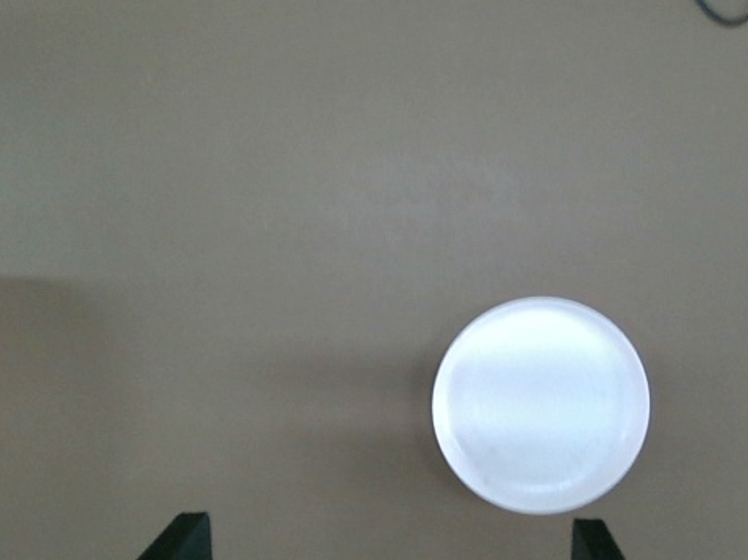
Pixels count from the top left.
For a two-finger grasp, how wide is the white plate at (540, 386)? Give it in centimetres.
18.6 cm.

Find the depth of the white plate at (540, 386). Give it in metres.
0.536 m.

